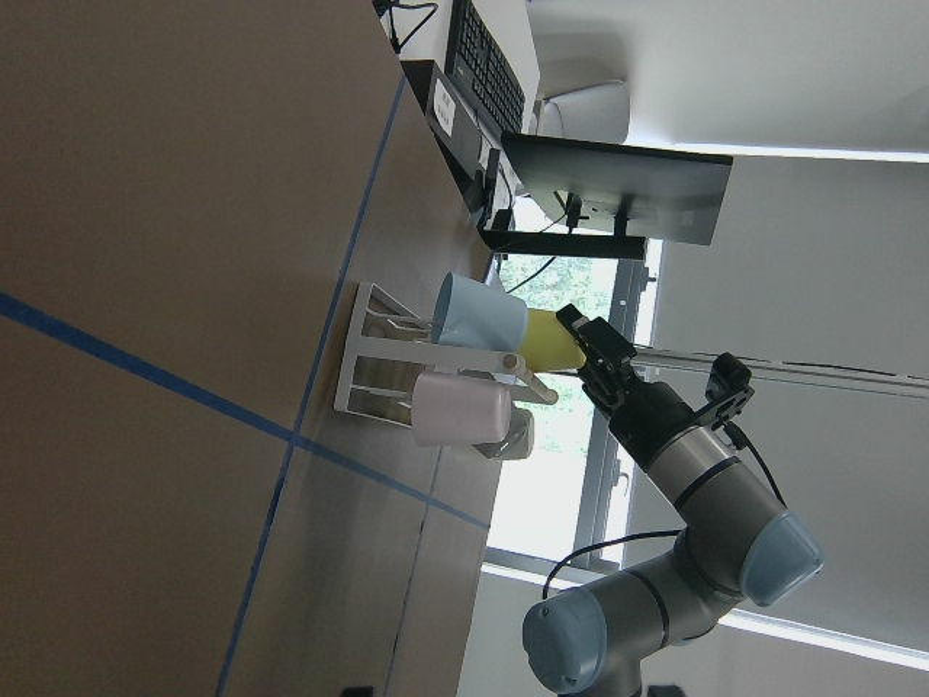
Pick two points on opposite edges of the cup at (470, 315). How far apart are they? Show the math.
Actual size: about 9.4 cm
Endpoints: (435, 306), (526, 330)
Size in the image = sqrt((526 - 435)^2 + (330 - 306)^2) = 94 px
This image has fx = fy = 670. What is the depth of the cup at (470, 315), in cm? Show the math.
Depth = focal length * actual size / size in the image = 670 * 9.4 / 94 = 67.0 cm
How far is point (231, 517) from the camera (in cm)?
52.2
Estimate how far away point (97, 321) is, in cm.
38.1
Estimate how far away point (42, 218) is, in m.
0.341
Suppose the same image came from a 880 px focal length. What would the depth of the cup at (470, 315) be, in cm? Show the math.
Depth = focal length * actual size / size in the image = 880 * 9.4 / 94 = 88.0 cm
